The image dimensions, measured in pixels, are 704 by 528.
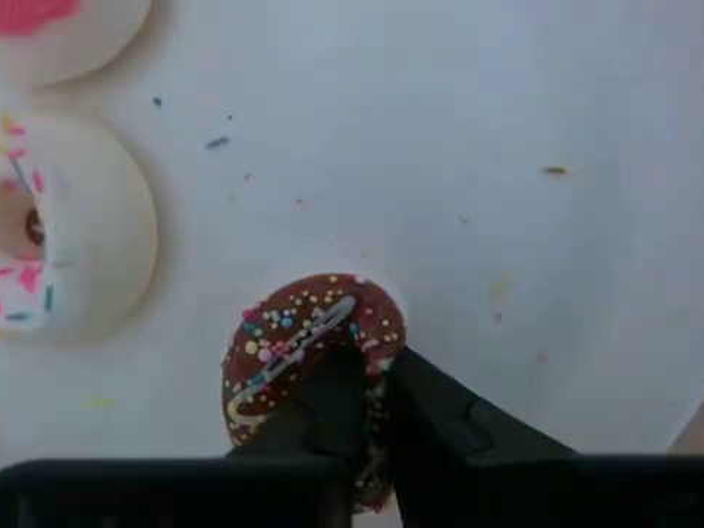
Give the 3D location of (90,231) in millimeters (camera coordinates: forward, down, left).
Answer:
(89, -6, 51)

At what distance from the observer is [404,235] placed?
0.339 feet

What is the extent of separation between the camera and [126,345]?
0.339ft

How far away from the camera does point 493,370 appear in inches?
4.18

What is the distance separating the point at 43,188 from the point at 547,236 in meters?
0.102

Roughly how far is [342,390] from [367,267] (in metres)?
0.034

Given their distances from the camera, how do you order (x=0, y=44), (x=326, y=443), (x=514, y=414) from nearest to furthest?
(x=326, y=443) < (x=0, y=44) < (x=514, y=414)

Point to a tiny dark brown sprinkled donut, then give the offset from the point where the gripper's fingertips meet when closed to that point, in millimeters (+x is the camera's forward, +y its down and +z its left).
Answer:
(302,341), offset (-18, -5, 12)

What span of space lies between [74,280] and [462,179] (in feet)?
0.269

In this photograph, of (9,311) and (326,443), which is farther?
(9,311)

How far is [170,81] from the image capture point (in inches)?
3.82

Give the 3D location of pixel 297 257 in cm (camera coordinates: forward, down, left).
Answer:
(10.4, -0.1, 1.2)

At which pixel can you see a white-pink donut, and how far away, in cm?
(22, 220), 9.0 cm

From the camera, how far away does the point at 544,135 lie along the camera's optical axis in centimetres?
10.3

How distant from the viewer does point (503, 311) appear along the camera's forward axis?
106 mm

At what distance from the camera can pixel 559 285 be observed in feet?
0.342

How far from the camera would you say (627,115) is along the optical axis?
0.101 m
